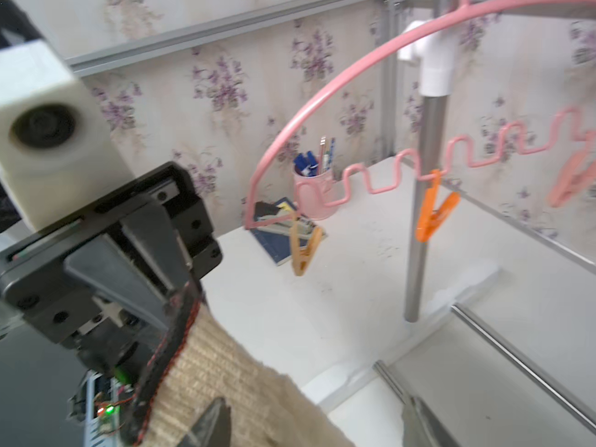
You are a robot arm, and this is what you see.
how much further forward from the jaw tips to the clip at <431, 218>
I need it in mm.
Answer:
about 240mm
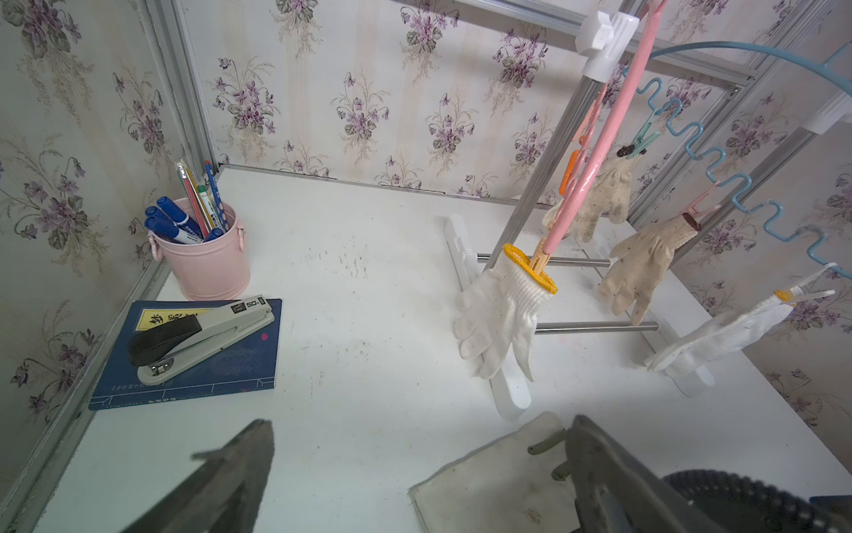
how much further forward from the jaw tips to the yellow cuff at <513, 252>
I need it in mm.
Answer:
about 251mm
